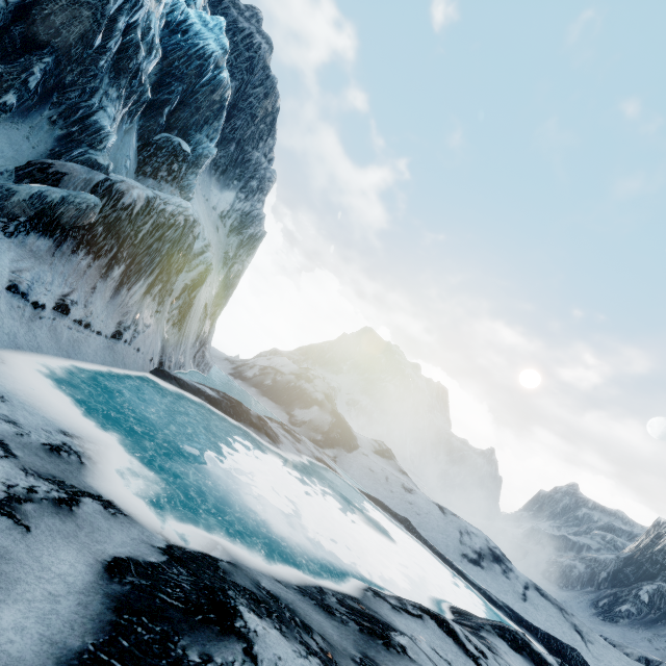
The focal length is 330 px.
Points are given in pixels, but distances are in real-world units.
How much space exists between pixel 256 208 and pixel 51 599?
89.9 ft

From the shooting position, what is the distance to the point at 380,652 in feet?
16.7

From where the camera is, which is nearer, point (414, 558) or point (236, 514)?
point (236, 514)

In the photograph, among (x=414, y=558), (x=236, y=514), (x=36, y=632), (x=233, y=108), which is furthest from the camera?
(x=233, y=108)

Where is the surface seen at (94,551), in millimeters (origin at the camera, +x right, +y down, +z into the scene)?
(-2568, 2344, 3580)

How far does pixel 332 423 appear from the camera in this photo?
33531 millimetres

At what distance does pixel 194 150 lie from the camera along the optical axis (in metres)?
14.0

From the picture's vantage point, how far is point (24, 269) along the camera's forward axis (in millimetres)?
7844

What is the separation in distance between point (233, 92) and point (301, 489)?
2657cm

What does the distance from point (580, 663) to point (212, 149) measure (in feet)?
102

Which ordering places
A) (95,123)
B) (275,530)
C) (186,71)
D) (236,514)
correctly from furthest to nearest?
(186,71) → (95,123) → (275,530) → (236,514)

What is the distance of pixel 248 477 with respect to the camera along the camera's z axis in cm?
1101

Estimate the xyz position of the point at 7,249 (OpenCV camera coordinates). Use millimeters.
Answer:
(-7427, -1913, 7605)

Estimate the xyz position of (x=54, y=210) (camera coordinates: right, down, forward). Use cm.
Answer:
(-715, -314, 855)

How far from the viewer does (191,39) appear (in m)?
12.8

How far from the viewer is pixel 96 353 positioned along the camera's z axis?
32.6ft

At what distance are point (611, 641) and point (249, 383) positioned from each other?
39390mm

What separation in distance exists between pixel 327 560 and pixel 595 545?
66864 mm

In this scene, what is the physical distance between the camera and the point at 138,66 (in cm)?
1055

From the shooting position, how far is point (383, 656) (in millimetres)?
5035

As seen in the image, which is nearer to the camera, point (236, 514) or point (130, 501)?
point (130, 501)

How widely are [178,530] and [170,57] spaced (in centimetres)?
1546

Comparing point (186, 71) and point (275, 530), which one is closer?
point (275, 530)
